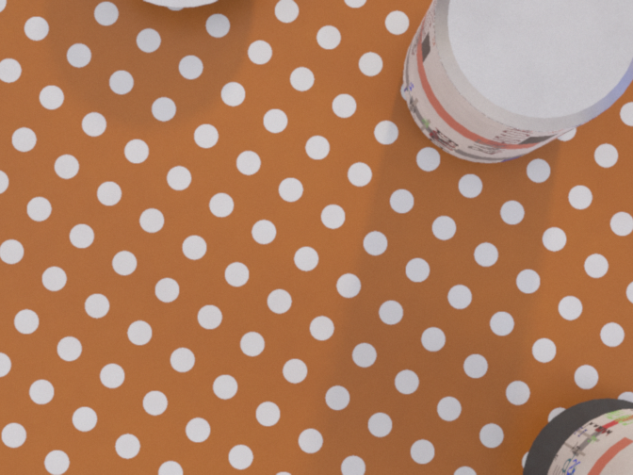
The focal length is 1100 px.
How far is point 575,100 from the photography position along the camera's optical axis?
37.6 cm

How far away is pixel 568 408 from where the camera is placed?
481 millimetres

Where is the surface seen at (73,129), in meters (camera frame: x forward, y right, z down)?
(0.481, -0.106, -0.047)

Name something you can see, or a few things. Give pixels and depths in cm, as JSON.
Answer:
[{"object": "can", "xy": [518, 71], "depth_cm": 37.6}]

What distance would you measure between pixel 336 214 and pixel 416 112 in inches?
2.23

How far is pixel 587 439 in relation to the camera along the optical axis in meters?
0.422

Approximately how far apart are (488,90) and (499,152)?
2.74 inches

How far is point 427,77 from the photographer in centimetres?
41.5

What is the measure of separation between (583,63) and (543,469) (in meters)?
0.171

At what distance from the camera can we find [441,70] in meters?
0.385

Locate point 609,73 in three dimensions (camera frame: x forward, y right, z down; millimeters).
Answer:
(377, 100, -56)

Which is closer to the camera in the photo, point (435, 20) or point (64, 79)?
point (435, 20)

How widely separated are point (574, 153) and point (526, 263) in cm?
5.3

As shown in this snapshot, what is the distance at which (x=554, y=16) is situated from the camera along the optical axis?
1.237ft

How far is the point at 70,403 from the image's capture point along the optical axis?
0.476m

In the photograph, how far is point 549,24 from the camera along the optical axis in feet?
1.236
